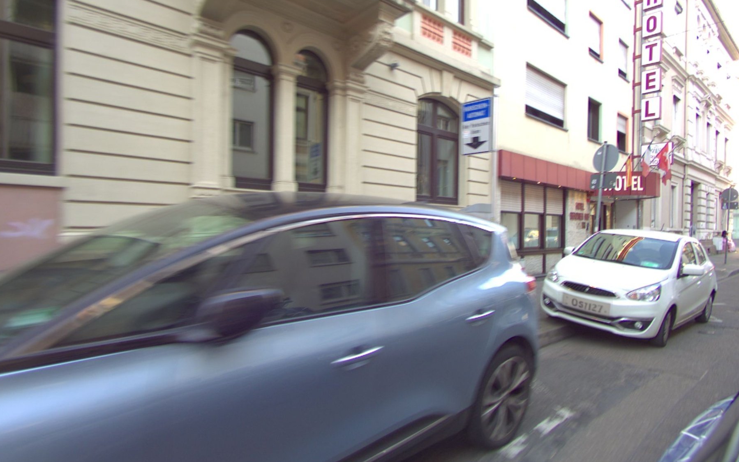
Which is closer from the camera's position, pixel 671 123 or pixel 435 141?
pixel 435 141

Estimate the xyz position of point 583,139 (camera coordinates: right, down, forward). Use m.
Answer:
(6.61, -2.70, 12.67)

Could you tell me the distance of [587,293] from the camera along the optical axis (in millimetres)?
5672

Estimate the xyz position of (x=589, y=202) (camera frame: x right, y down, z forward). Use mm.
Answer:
(6913, -851, 12921)

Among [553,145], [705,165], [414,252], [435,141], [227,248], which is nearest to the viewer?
[227,248]

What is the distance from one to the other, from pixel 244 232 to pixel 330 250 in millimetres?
630

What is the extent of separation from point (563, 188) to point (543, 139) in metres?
1.82

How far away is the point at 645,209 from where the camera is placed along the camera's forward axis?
54.2 feet

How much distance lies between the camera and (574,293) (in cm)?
574

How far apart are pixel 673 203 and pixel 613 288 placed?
55.0ft

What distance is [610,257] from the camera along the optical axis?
6207 mm

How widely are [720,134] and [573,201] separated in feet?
72.1

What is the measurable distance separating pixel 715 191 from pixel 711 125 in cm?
366

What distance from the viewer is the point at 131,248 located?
5.49 feet

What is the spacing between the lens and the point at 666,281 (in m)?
5.40

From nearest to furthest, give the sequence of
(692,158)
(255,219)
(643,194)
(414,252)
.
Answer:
(255,219) < (414,252) < (643,194) < (692,158)

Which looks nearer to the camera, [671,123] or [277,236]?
[277,236]

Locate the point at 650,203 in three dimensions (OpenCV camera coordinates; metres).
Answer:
(11.41, -1.08, 16.70)

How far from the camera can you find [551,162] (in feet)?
35.4

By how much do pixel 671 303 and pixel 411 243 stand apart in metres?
4.81

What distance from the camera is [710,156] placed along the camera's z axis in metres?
23.1

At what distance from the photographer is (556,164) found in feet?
36.0

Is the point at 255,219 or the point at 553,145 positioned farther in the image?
the point at 553,145
